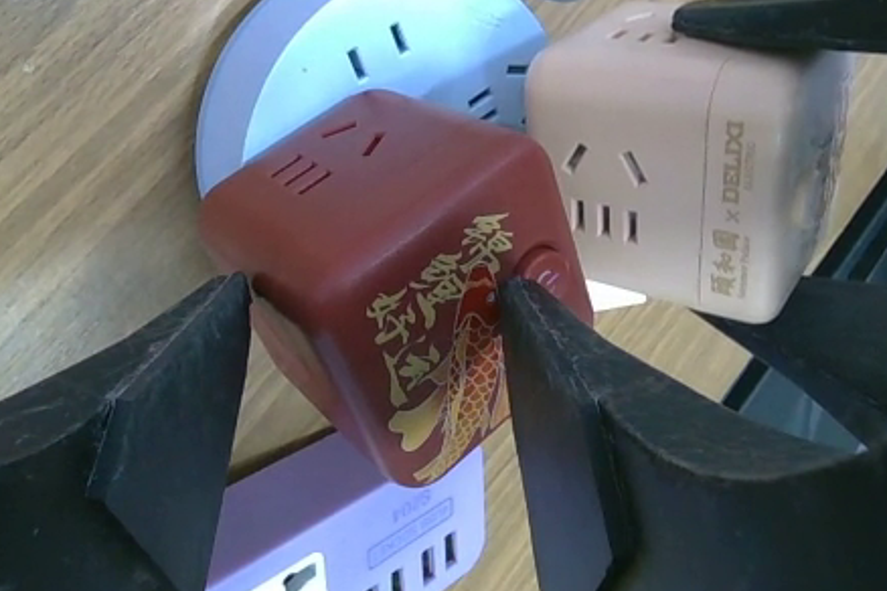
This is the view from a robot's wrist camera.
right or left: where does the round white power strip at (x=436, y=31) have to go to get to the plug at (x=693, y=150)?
right
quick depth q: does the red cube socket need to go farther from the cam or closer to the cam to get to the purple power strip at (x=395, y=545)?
farther
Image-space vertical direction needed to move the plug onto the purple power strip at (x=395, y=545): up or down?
down
